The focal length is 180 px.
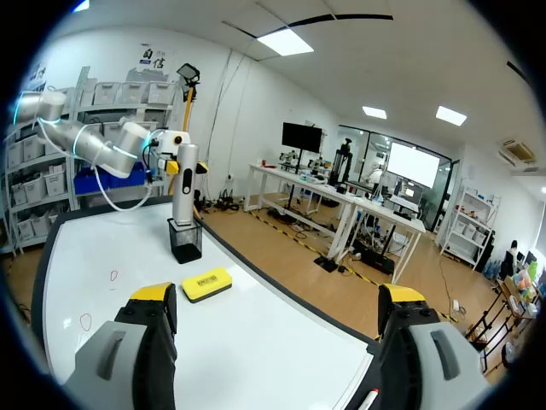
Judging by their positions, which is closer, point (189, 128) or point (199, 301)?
point (199, 301)

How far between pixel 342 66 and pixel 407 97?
1400 mm

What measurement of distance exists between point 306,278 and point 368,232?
1512 millimetres

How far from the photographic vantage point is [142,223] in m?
0.505

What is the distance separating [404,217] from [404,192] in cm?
37.2

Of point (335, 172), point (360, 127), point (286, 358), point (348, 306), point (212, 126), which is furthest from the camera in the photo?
point (360, 127)

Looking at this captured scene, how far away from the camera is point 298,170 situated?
8.612ft

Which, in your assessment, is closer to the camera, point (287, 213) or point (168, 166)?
point (168, 166)

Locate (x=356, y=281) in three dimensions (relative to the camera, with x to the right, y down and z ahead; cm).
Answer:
(82.0, 75.2, 164.0)

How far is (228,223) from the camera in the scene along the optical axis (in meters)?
2.329

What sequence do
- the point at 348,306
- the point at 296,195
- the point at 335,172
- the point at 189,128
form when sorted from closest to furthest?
1. the point at 348,306
2. the point at 189,128
3. the point at 335,172
4. the point at 296,195

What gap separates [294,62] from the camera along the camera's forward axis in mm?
2380

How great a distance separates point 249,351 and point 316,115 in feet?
16.252

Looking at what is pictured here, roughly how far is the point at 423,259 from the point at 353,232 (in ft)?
4.992

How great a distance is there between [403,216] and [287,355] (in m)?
1.825

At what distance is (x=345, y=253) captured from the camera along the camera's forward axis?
2057mm

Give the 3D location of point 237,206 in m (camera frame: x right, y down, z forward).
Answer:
(-0.645, -0.046, 2.868)

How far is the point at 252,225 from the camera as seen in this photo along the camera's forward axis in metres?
2.442

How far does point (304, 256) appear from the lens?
1952 mm

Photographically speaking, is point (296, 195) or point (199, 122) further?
point (296, 195)

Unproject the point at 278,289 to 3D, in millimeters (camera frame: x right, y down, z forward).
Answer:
(3, 190, 394)

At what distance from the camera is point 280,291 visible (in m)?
0.387

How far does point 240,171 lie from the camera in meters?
3.126
